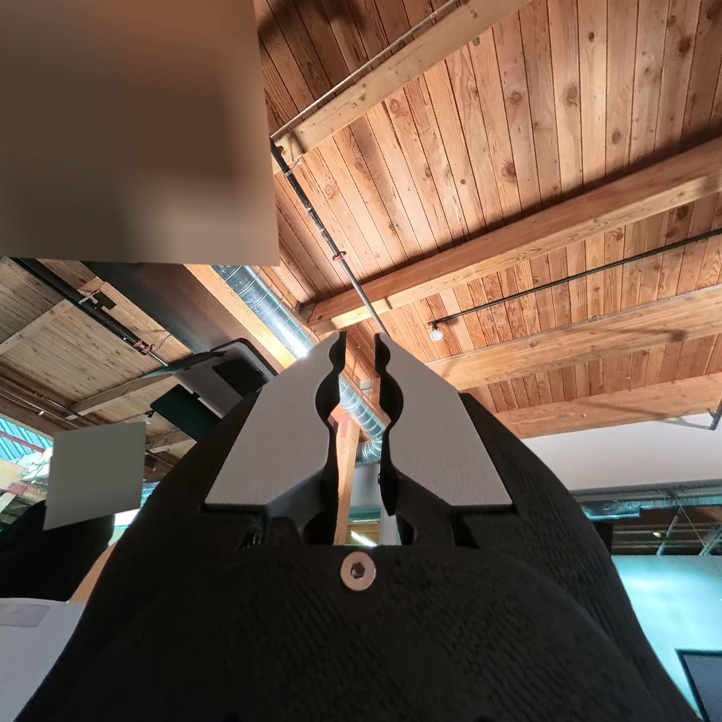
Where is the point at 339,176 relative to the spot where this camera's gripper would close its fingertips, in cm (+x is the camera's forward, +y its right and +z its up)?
(205.8, -16.0, 133.6)

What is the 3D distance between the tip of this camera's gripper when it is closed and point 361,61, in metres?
2.374

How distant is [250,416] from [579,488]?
4.043 metres

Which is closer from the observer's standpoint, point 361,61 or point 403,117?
point 361,61

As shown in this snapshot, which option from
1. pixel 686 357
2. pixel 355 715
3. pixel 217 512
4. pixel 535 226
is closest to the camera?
pixel 355 715

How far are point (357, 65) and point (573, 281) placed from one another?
227.6 centimetres

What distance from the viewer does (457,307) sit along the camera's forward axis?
290.9 cm

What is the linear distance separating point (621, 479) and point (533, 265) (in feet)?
7.727

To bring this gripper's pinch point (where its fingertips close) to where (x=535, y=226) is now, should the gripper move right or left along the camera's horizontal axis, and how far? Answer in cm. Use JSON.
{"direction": "right", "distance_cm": 123.2}

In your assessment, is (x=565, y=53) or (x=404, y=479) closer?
(x=404, y=479)

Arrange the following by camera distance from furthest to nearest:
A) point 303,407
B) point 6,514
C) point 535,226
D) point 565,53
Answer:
point 6,514, point 535,226, point 565,53, point 303,407

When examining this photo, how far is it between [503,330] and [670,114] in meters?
1.754

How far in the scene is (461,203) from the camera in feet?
7.398

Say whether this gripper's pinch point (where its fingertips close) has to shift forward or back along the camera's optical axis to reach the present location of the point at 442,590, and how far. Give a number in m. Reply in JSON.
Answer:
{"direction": "back", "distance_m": 0.106}

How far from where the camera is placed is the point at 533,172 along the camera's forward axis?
6.805 ft

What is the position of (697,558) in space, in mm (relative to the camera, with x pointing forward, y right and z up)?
(2578, 2863, -1682)

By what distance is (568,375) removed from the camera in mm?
3392

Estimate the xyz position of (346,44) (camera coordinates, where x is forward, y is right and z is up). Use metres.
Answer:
(1.727, -0.083, 1.802)

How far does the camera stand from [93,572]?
0.341m

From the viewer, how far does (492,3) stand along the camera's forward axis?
132.6 centimetres

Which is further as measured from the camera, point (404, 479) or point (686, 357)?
point (686, 357)

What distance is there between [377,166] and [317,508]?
8.223 feet

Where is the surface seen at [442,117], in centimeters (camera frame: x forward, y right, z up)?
(191.5, 51.2, 153.7)

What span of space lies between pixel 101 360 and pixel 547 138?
5389 mm

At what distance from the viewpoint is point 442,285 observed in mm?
2343

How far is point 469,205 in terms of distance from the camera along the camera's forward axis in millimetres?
2262

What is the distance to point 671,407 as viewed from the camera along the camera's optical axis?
3144 mm
